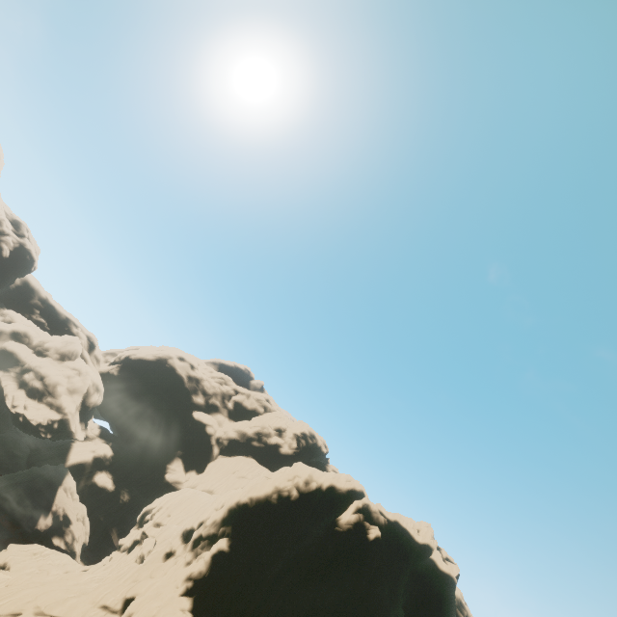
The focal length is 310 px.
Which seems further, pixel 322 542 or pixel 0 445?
pixel 0 445

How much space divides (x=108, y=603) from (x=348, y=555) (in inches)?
899

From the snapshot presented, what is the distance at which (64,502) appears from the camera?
62312mm

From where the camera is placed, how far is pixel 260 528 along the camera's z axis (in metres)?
32.3

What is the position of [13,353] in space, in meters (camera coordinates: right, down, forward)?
(-70.53, 10.73, 73.88)

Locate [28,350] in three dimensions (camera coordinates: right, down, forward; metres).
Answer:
(-70.36, 10.54, 77.50)

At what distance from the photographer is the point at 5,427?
6681 centimetres

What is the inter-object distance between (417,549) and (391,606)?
22.8 ft

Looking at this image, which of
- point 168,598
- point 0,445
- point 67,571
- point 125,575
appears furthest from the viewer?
point 0,445

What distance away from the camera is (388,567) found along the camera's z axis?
1289 inches

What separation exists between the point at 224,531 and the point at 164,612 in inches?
287

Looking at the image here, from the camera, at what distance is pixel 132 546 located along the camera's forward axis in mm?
46719

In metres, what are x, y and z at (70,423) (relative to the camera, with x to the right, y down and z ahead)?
(-52.09, 25.25, 67.62)

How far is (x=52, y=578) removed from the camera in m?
39.1

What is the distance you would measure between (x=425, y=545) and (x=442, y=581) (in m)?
6.42

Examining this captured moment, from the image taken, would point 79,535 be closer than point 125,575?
No

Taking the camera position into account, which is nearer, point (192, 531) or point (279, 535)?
point (279, 535)

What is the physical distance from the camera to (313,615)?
29844mm

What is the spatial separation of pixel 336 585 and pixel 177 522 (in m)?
27.2

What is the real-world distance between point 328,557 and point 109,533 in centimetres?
8061

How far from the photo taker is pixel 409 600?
120 feet

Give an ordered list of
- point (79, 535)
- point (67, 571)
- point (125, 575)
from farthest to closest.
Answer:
point (79, 535)
point (67, 571)
point (125, 575)

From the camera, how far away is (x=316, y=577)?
2945cm
